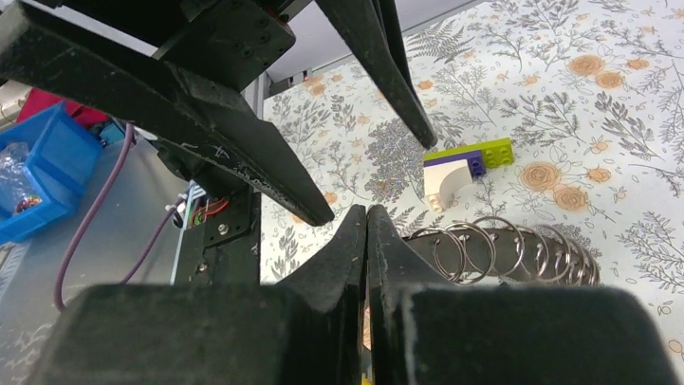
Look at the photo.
Input: Jaw opening for the block at (448,175)?
Options: 0.041 metres | 0.020 metres | 0.086 metres
Output: 0.041 metres
Input: How long would a straight line from the block at (448,175) to the blue bin at (63,147) be?
Options: 1.156 metres | 0.727 metres | 1.837 metres
Output: 0.727 metres
Input: What depth does the camera see the block at (448,175) at?
Options: 0.265 metres | 0.439 metres | 0.160 metres | 0.727 metres
Output: 0.439 metres
